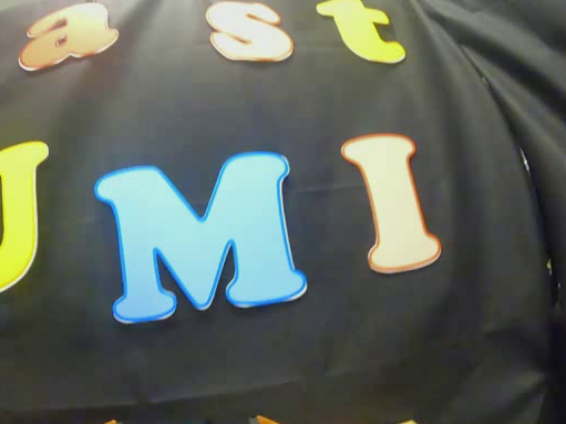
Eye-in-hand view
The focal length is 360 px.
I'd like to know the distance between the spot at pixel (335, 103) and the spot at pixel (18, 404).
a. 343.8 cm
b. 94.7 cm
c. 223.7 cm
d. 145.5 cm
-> b
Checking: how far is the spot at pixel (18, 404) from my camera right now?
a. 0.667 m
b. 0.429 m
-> b
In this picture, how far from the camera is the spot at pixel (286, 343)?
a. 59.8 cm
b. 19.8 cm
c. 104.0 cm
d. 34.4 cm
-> a
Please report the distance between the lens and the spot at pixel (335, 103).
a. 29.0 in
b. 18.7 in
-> a
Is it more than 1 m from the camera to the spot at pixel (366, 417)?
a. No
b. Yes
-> a
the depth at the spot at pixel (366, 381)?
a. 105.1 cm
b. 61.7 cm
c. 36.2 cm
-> b
